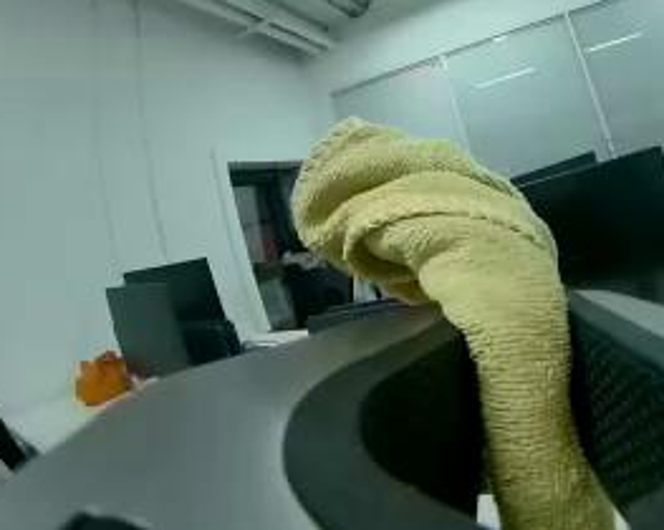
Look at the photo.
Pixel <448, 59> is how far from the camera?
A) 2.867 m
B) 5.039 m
A
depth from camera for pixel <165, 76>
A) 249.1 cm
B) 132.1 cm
A
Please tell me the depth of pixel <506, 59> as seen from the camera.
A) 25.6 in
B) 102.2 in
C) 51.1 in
B
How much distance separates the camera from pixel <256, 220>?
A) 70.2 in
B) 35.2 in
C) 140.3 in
C
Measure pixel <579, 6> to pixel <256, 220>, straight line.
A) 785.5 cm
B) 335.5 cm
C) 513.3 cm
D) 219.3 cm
B
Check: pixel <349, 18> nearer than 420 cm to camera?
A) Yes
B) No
A
